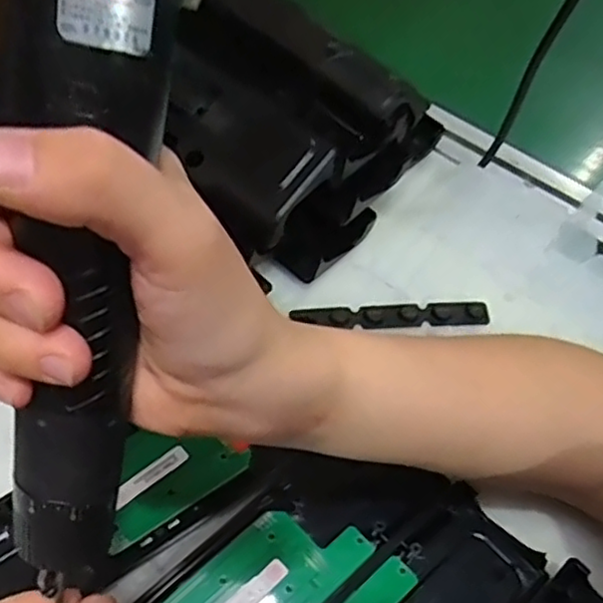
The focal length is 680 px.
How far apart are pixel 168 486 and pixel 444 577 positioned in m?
0.153

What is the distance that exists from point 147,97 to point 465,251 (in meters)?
0.332

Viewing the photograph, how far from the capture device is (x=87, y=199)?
16.1cm

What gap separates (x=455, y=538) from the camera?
0.346 metres

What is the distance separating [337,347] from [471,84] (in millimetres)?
487

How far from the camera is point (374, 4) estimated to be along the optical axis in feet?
2.285

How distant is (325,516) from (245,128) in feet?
0.772

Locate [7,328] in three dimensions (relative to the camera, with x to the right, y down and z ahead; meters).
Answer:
(-0.079, 0.008, 0.183)

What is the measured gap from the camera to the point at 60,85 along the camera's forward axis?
16.8cm

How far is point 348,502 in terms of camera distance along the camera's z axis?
0.356 metres

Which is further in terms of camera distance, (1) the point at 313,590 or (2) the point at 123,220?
(1) the point at 313,590

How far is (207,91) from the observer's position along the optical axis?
44.7 centimetres

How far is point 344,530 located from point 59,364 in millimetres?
214

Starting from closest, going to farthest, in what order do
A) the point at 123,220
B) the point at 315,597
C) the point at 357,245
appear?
the point at 123,220
the point at 315,597
the point at 357,245

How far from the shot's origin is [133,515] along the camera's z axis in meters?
0.341

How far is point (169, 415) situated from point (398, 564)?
18.1 cm

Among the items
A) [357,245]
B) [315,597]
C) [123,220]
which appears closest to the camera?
[123,220]

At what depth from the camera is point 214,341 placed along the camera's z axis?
0.192 meters

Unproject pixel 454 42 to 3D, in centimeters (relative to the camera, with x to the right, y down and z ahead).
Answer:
(13.4, -22.0, 64.6)

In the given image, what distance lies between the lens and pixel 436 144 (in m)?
0.524

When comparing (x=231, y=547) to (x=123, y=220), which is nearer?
(x=123, y=220)

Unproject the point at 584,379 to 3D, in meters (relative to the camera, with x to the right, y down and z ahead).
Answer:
(0.132, 0.038, 0.318)
